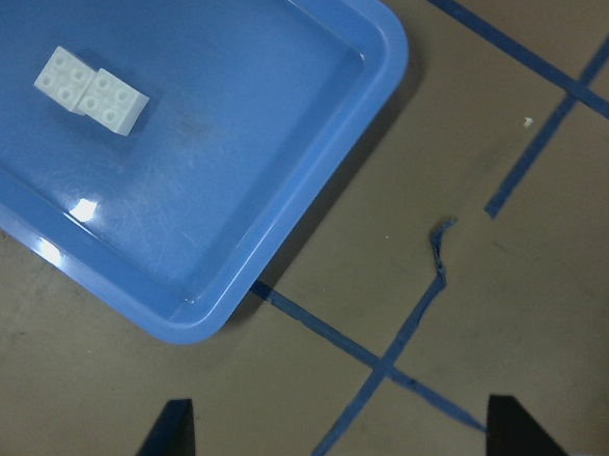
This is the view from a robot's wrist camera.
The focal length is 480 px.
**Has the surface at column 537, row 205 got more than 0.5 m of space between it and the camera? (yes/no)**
no

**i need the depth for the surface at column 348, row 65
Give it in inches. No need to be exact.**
approx. 13 in

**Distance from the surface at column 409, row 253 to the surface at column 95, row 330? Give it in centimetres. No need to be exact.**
approx. 24 cm

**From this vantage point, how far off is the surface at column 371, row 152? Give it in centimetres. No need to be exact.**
approx. 34 cm

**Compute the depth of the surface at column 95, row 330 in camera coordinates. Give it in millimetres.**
approx. 360 mm

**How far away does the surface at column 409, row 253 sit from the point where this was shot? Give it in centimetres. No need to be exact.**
approx. 35 cm

